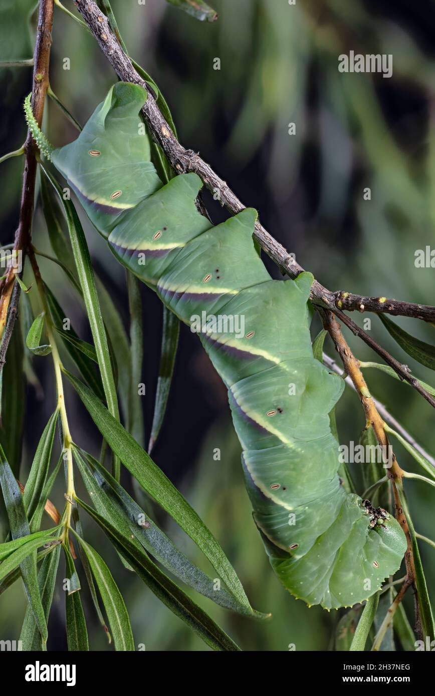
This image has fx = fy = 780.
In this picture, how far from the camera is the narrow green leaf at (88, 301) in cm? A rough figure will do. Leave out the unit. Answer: 11
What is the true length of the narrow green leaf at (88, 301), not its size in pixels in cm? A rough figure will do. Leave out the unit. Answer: 5
